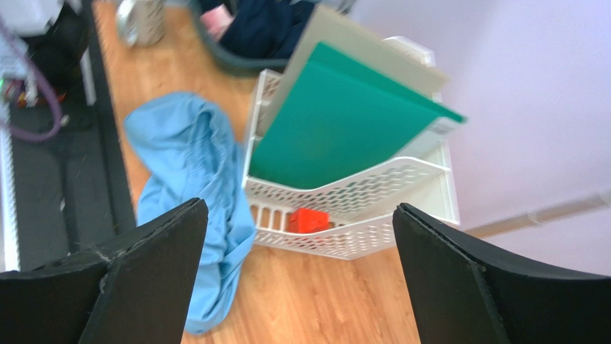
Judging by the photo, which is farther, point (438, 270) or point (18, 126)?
point (18, 126)

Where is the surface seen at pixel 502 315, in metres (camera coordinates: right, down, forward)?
(0.042, 0.031, 0.067)

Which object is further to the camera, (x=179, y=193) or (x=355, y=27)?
(x=179, y=193)

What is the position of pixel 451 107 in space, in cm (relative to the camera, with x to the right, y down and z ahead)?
(36.1, -16.1, 78.1)

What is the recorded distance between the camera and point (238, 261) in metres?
0.486

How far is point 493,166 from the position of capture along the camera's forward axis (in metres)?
0.714

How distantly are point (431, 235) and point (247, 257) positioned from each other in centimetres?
49.7

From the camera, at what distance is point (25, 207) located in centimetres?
45.1

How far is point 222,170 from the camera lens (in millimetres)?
511

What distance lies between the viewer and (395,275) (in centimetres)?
67.6

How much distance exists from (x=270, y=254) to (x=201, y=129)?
25.7 cm

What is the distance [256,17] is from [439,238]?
0.632 m

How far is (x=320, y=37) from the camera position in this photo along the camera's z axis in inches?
18.30

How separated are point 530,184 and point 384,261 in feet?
1.124

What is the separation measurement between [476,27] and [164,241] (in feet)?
2.655

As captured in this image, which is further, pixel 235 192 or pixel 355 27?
pixel 235 192

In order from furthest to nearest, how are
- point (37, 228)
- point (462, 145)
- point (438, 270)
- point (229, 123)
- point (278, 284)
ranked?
1. point (462, 145)
2. point (229, 123)
3. point (278, 284)
4. point (37, 228)
5. point (438, 270)

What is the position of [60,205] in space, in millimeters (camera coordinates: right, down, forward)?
(-371, 51, 469)

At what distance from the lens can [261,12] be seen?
2.044 feet

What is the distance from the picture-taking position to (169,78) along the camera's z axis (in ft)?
2.100

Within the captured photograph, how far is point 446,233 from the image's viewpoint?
0.326 feet

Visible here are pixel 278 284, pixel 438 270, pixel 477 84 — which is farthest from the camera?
pixel 477 84

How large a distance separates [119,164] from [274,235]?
0.956 ft
